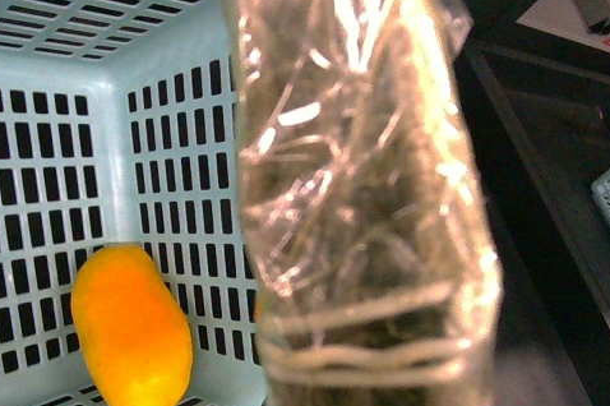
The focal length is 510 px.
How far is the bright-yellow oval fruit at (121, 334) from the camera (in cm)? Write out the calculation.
Actual span ≈ 6.1 cm
Endpoints: (82, 348), (184, 314)
Apparent span = √((184 - 82)² + (348 - 314)²) = 108 px
Depth = focal length × actual span / apparent span = 510 × 6.1 / 108 = 28.8 cm
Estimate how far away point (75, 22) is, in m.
0.26
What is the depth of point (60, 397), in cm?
31.6
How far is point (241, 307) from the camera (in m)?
0.29
